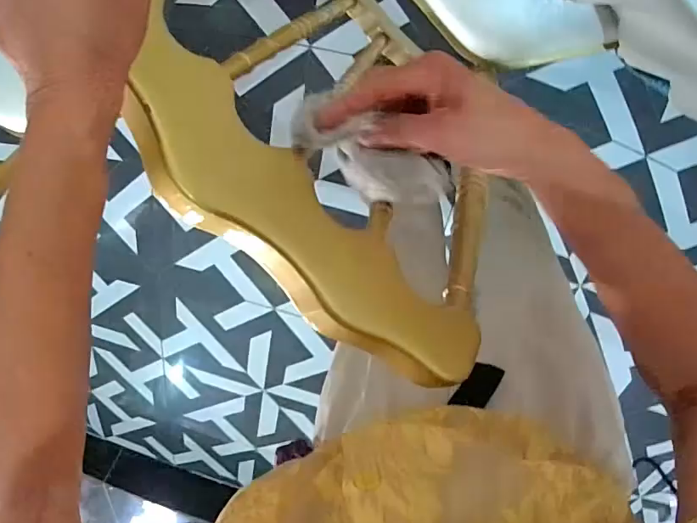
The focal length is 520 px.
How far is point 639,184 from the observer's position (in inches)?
43.10

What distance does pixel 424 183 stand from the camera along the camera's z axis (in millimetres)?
346

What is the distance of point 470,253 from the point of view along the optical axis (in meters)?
0.41

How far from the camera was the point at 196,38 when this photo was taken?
112.2cm

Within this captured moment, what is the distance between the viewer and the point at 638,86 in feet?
3.20

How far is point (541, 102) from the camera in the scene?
3.451 ft

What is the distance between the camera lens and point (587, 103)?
103.8 cm

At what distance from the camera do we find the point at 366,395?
49.1 cm

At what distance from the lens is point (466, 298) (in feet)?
1.27

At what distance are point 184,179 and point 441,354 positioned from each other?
197 millimetres

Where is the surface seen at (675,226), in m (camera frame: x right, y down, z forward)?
(0.823, -0.123, 1.121)

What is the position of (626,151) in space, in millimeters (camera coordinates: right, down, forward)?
(642, -275, 1063)

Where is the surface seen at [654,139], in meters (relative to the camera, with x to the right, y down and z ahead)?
(0.707, -0.306, 1.030)
